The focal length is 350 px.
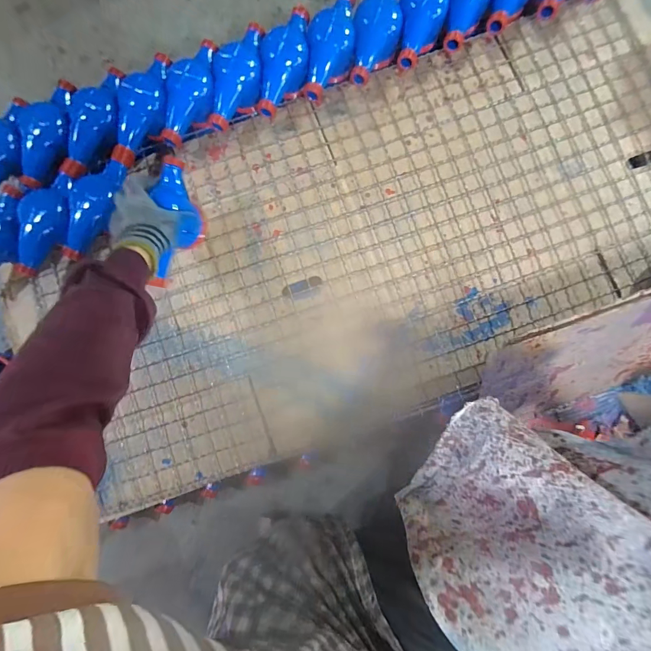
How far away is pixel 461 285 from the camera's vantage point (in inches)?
23.79

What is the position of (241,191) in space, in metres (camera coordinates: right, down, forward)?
(-0.151, -0.242, 0.623)

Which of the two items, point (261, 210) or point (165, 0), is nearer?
point (261, 210)

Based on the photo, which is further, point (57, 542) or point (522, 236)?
point (522, 236)

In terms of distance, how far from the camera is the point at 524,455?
1.078 feet

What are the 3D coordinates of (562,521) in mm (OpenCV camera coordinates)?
(197, 162, 294)

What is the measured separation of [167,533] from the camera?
0.700 meters

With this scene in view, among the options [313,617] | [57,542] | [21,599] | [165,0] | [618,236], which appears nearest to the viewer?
[21,599]

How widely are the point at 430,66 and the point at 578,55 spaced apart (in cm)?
26.1

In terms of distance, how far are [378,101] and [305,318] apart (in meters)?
0.415

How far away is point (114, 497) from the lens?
0.607m

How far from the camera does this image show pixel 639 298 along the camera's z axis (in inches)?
18.90

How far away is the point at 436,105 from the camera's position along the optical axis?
61.9 cm

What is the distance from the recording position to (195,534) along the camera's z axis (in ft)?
2.309

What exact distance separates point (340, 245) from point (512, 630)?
1.700 feet

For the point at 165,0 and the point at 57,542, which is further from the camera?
the point at 165,0

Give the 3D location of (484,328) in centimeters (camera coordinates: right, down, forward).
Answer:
(27.2, 0.4, 59.6)

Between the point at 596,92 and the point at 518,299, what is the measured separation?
1.296ft

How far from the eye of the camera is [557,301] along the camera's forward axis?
595 mm

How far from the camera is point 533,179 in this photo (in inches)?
23.86

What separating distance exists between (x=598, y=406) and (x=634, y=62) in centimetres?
62.4

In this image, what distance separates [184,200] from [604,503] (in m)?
0.600

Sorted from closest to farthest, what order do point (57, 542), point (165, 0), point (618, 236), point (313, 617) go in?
point (57, 542), point (313, 617), point (618, 236), point (165, 0)
